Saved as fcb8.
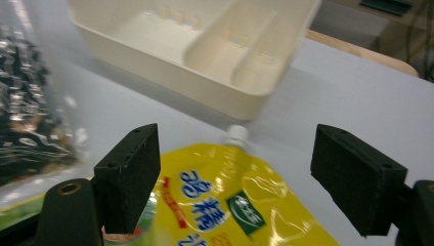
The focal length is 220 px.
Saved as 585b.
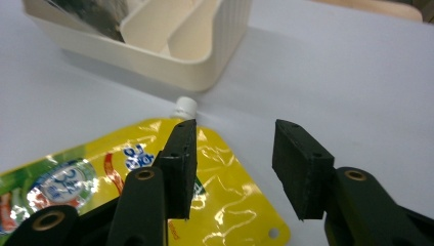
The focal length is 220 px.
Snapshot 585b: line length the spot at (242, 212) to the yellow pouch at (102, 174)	0.11 meters
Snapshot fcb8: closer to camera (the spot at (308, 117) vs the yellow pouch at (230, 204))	the yellow pouch at (230, 204)
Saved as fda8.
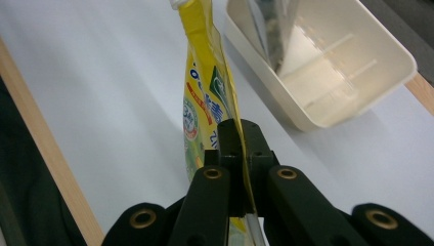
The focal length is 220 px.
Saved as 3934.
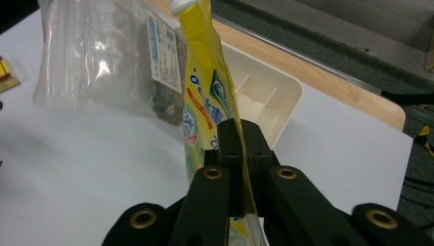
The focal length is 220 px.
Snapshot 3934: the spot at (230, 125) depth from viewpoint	0.11 meters
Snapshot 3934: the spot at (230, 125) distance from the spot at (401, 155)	0.41 meters
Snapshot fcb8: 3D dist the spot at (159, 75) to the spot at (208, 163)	0.10 meters
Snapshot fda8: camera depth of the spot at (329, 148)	0.32 meters
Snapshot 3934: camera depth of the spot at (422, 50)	1.31 meters
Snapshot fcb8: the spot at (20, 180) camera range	0.17 meters
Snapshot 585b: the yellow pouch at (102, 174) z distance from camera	0.17 meters
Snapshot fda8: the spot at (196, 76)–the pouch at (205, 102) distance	0.02 meters
